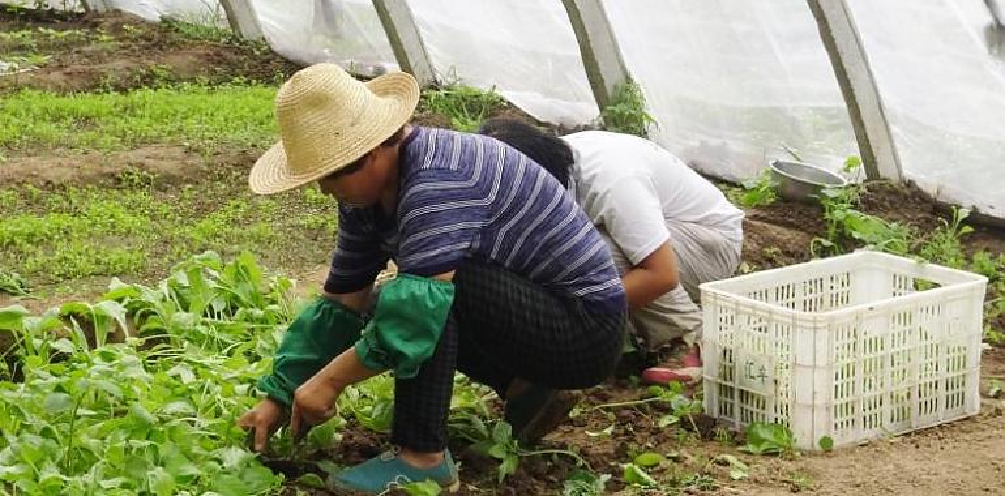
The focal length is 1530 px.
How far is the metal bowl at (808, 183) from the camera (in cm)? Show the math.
Edges: (770, 173), (847, 183)
Physical span ≈ 30.7 cm
Span in pixels = √((847 - 770)² + (183 - 173)²) = 78 px
Distance = focal length · physical span / span in pixels = 1530 · 30.7 / 78 = 602.2 cm
